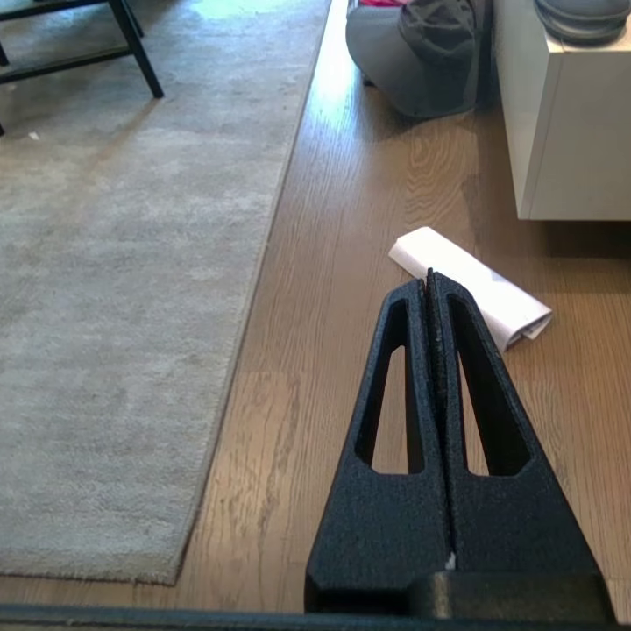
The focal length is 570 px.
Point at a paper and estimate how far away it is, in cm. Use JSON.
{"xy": [516, 316], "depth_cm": 92.9}
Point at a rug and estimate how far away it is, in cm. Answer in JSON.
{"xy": [41, 252], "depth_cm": 111.7}
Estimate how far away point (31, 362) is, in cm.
95.3
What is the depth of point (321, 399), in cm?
89.0
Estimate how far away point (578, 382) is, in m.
0.889
